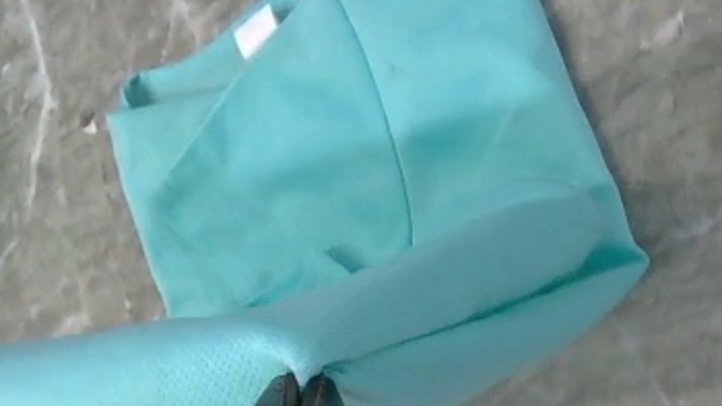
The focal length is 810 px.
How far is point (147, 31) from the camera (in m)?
0.432
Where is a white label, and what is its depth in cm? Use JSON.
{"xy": [248, 38], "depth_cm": 38.2}
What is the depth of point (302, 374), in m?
0.146
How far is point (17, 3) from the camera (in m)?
0.487
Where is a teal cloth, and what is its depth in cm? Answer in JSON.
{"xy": [378, 203], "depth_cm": 35.3}
